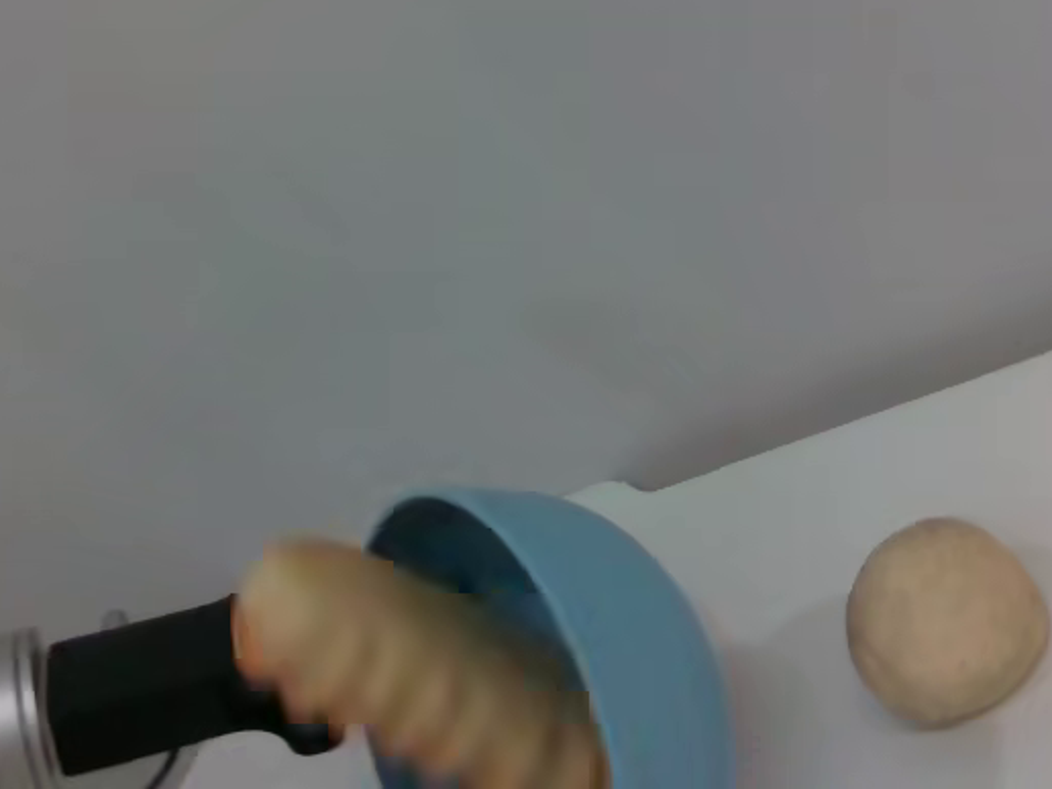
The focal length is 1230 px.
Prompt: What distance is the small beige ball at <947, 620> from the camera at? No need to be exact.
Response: I'd estimate 36 cm.

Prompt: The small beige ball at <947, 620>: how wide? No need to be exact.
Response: Somewhere near 6 cm.

